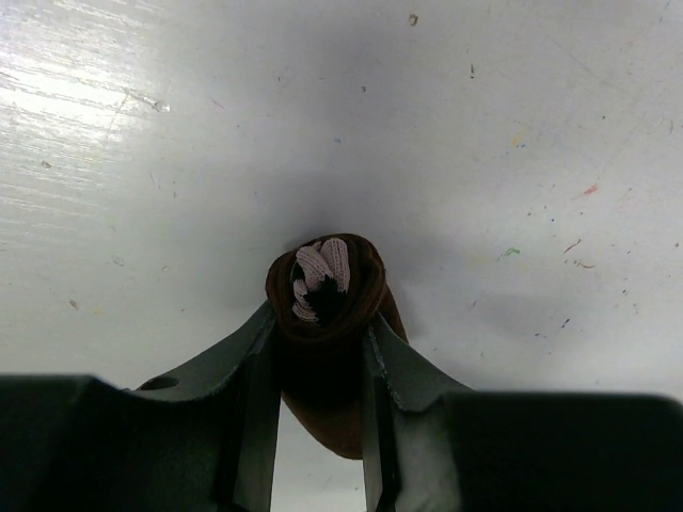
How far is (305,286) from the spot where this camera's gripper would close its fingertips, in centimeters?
2.3

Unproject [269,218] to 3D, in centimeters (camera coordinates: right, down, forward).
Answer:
(-2.4, -1.4, 14.3)

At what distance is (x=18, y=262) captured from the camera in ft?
0.43

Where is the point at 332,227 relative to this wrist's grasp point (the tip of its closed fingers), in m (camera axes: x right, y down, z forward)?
(0.003, -0.029, 0.001)

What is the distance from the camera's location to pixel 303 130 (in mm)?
128

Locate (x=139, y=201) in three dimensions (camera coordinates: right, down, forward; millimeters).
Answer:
(-62, -18, 129)

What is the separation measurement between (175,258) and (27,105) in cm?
5.9

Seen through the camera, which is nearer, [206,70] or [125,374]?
[206,70]

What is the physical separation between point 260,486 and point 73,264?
9.6cm

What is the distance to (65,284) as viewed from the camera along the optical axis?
0.456 feet

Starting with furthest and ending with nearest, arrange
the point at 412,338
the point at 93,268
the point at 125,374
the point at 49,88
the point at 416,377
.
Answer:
1. the point at 412,338
2. the point at 125,374
3. the point at 93,268
4. the point at 49,88
5. the point at 416,377

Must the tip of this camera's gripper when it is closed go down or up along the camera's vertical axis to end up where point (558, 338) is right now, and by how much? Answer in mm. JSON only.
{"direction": "down", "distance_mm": 25}

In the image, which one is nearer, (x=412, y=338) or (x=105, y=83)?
(x=105, y=83)

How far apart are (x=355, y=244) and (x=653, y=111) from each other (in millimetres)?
123

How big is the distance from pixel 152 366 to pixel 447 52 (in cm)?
15.7

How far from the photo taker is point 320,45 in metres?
0.12

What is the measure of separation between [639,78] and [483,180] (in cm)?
6.3

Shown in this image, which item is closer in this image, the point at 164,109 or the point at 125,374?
the point at 164,109

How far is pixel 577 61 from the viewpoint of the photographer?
0.446ft

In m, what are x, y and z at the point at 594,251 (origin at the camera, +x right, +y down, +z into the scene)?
(0.117, -0.003, 0.190)

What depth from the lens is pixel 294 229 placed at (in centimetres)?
14.7

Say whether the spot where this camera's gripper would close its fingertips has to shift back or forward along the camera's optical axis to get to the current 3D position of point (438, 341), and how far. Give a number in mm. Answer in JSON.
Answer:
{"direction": "forward", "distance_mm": 51}

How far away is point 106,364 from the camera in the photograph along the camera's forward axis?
0.532 feet

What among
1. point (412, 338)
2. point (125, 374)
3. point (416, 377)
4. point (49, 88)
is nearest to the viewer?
point (416, 377)

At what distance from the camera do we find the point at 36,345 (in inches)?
5.89

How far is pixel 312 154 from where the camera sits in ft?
0.44

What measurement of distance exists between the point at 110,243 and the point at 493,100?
13.4 cm
